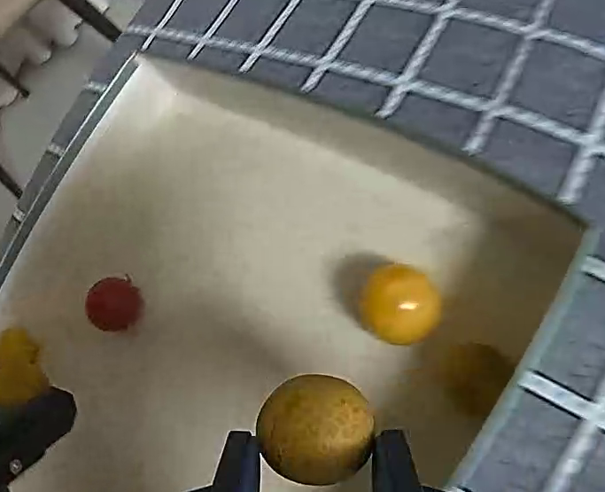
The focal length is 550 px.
- which is nearer, the surface at <431, 190> or the surface at <455, 398>
- It looks like the surface at <455, 398> is nearer.
- From this vantage point, how far off is the surface at <591, 419>?
- About 14.3 cm from the camera.
- Tell me the distance from the camera to the surface at <515, 274>.
- 16.7 cm from the camera.
- Under 9 cm from the camera, the surface at <537, 117>?
- no
- is the surface at <588, 384> further away than 27 cm from cam
- no
